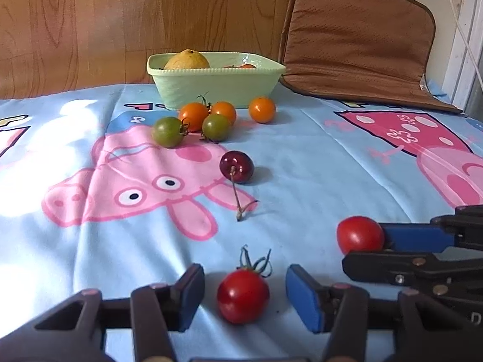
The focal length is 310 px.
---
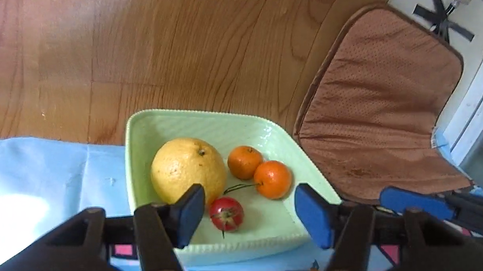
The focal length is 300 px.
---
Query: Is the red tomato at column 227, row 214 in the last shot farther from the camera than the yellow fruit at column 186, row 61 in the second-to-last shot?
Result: no
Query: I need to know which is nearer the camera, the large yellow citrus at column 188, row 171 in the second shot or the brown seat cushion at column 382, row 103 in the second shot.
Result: large yellow citrus
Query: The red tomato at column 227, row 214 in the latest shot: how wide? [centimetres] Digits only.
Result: 3.1
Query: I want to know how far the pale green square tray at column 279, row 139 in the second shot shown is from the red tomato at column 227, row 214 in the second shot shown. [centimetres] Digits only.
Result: 12.2
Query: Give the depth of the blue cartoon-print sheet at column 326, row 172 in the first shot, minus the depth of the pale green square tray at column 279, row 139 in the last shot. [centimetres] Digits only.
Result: -6.7
